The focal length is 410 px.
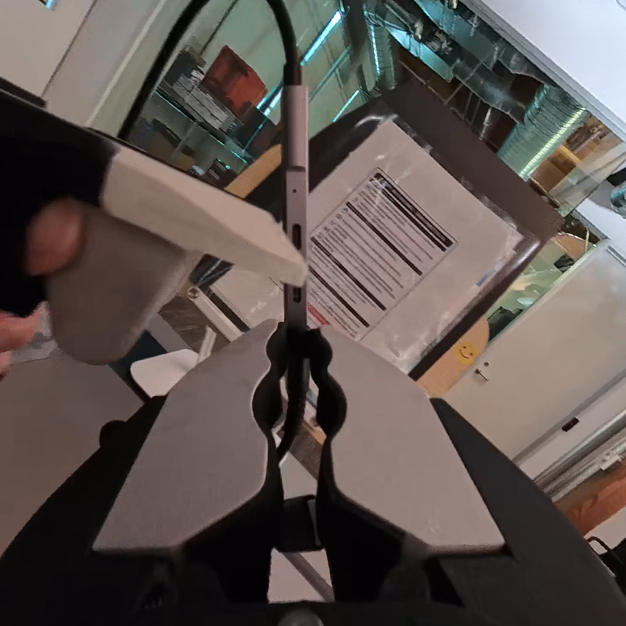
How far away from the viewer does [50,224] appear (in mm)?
102

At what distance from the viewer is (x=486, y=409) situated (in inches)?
153.46

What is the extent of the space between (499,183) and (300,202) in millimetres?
502

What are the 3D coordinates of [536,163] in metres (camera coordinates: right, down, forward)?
(2.402, -1.557, 4.613)

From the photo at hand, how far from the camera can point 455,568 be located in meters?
0.06

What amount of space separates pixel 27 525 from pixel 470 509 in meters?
0.07

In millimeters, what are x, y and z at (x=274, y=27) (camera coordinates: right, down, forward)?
(-402, -2944, 4607)

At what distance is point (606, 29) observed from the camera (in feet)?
7.80

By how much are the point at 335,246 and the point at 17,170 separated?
0.39 metres

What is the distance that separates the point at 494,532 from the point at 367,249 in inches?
16.74

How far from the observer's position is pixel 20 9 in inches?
103.62

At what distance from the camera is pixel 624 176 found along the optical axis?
10.266 ft

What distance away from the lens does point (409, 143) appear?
494mm

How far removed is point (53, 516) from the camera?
6.5 centimetres

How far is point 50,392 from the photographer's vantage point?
0.39 meters

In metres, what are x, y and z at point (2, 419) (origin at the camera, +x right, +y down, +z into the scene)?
(-0.257, 0.090, 0.330)

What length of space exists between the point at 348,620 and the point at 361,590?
0.18 metres
